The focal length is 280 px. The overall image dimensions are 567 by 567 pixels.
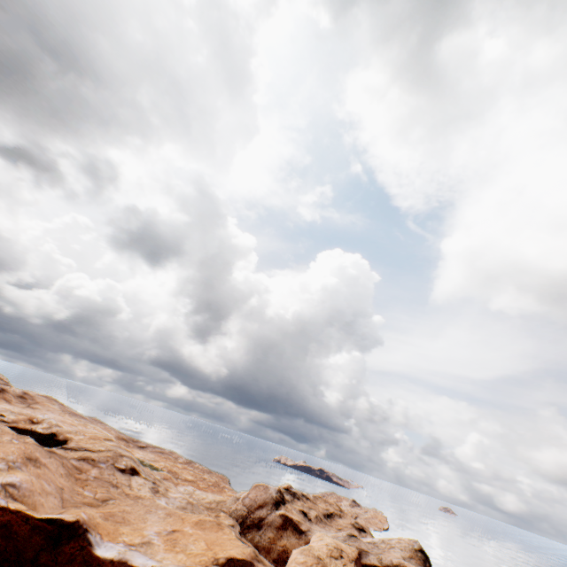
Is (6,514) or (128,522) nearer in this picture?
(6,514)

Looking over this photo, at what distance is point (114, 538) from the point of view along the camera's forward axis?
1945cm

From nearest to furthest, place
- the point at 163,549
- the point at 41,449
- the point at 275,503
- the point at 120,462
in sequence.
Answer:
the point at 163,549
the point at 41,449
the point at 120,462
the point at 275,503

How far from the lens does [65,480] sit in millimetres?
24328

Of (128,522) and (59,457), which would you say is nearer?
(128,522)

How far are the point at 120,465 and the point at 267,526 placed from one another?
63.8 ft

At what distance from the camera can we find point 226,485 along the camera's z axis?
50.6m

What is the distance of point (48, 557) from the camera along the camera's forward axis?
17578 millimetres

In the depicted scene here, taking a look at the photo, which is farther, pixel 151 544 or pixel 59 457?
pixel 59 457

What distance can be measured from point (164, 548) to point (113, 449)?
16123mm

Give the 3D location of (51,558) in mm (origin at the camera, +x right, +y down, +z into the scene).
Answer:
(-14377, 17071, 17594)

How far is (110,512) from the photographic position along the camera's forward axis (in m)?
23.1

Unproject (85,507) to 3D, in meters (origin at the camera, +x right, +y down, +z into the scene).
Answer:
(-15.78, 17.83, 22.59)

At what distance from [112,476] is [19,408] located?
21.8m

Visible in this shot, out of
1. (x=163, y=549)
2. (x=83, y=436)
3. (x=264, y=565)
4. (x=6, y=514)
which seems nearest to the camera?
(x=6, y=514)

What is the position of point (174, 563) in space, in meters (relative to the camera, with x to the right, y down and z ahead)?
(-7.24, 18.70, 18.91)

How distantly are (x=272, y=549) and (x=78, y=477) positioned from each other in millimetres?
22984

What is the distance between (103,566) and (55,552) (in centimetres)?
325

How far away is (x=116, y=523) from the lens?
22.2 m

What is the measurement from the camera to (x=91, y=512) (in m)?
21.2

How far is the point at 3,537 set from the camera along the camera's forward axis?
17.4m

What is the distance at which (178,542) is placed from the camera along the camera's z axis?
21.8 metres

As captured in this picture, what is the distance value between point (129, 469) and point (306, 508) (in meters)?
26.0
